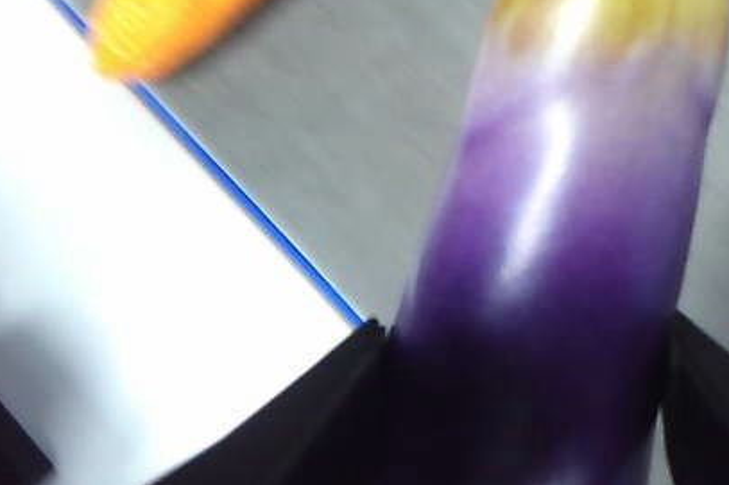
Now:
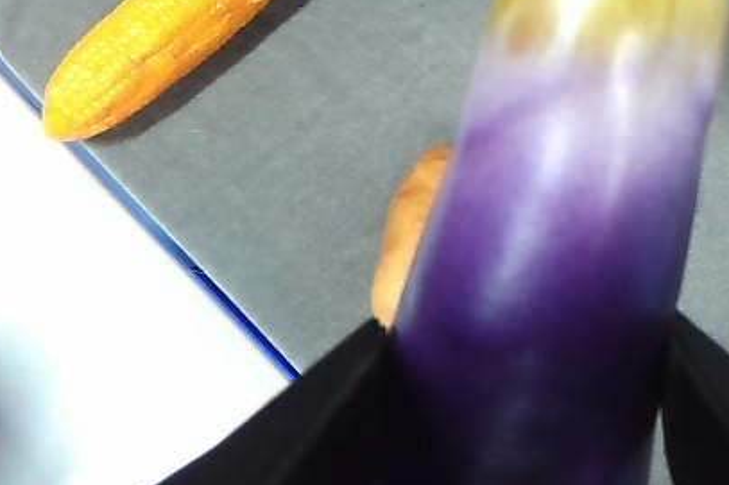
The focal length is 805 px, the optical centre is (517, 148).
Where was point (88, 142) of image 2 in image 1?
[143, 79]
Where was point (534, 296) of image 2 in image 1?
moved
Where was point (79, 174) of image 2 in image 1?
[137, 116]
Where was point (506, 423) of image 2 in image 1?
moved
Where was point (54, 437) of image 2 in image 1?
[128, 399]
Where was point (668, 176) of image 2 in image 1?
moved
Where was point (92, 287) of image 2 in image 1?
[158, 240]
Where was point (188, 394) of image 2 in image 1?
[265, 361]
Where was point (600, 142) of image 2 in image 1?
moved
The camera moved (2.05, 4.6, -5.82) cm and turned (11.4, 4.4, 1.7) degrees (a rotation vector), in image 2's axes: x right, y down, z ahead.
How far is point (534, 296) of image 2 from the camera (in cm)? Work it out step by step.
In image 1: it moved, so can't triangulate
Depth ≈ 9.4 cm
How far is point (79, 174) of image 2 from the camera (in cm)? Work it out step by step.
In image 1: (137, 116)
Lens distortion: small
Corrected for the turn = (137, 116) rotated by (-11.4, -4.4, -1.7) degrees = (54, 292)
Disparity in y = 292 - 174 = 118 px
Pixels from centre = 292 - 148 = 144 px
Depth = (focal length * move down - pixels from centre * move ahead) / disparity = (805 * 4.6 - 144 * (-5.82)) / 118 = (3703 - (-838.08)) / 118 = 4541.08 / 118 = 38.5 cm
